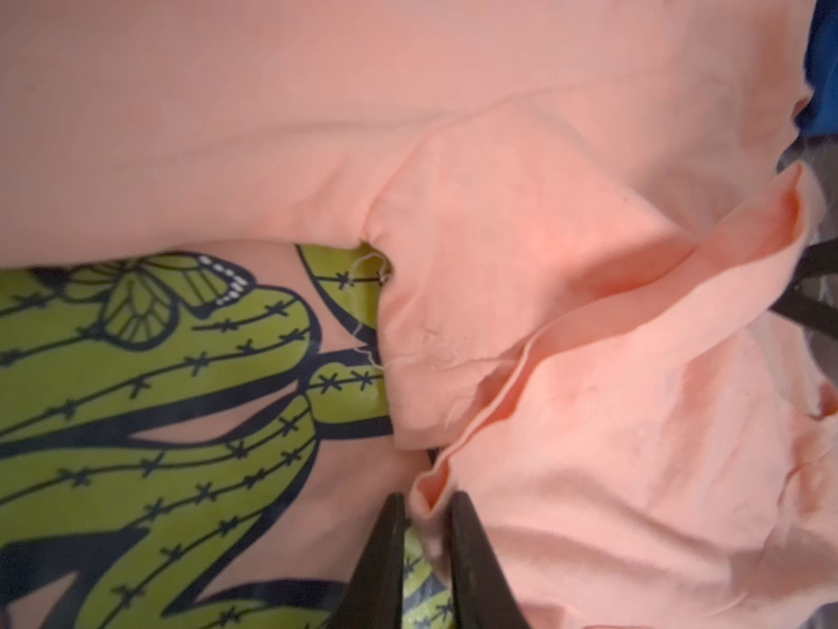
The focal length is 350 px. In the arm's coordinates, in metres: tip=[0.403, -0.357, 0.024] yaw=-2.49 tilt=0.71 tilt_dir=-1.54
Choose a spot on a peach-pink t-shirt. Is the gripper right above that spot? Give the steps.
Peach-pink t-shirt: at (546, 149)
Spot straight below the gripper: (424, 517)
Error right in the image ≈ 0.038 m
Error up in the image ≈ 0.099 m
Image right, in the arm's axes = (cos(yaw), sin(yaw)) = (cos(-2.49), sin(-2.49)) = (-0.795, -0.606)
Image up, in the arm's axes = (-sin(yaw), cos(yaw)) = (0.606, -0.795)
Move = error right × image right + error up × image up = 0.038 × (-0.795, -0.606) + 0.099 × (0.606, -0.795) = (0.030, -0.102) m
New position = tip + move = (0.403, -0.357) + (0.030, -0.102) = (0.433, -0.459) m
Length of the move = √(0.030² + (-0.102)²) = 0.106 m
Lined up (within 0.02 m)? 0.106 ≥ 0.02, so no
